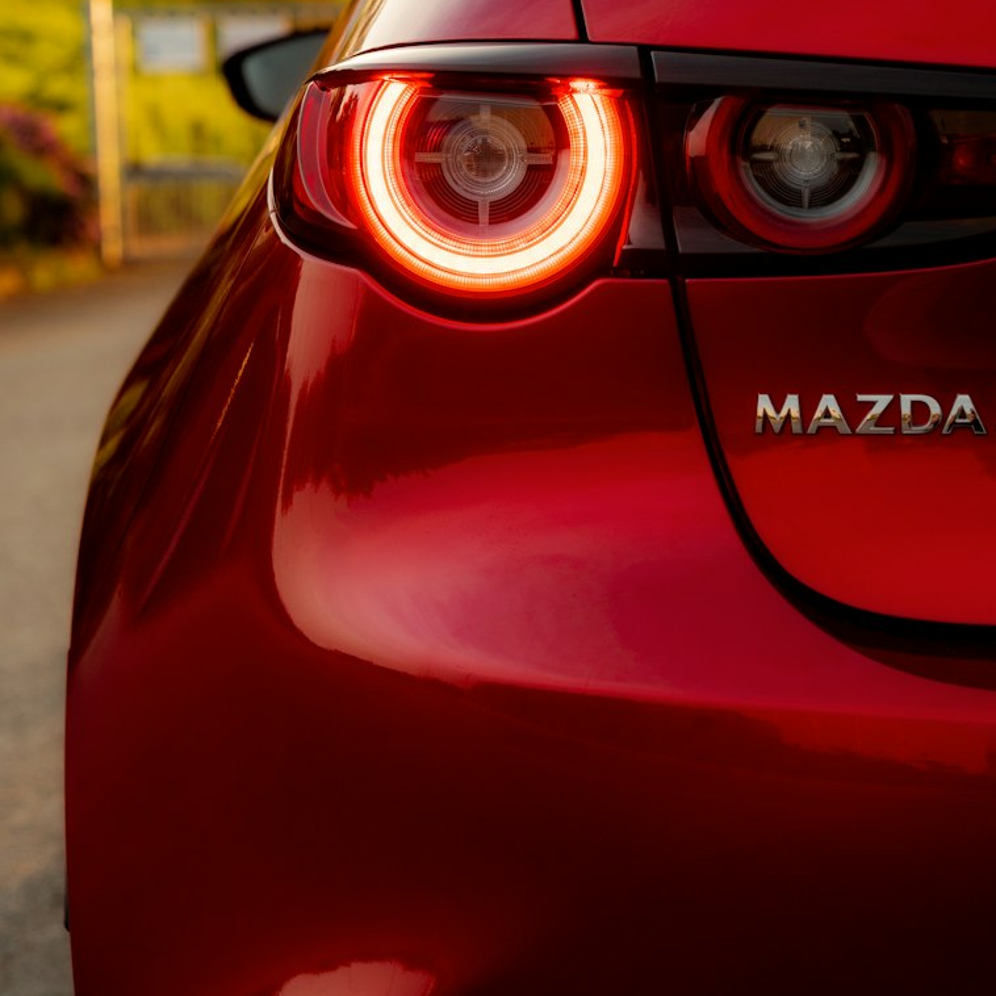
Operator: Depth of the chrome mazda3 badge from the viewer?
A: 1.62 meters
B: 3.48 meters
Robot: A
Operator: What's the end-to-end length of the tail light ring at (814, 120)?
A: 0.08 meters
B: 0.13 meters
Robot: B
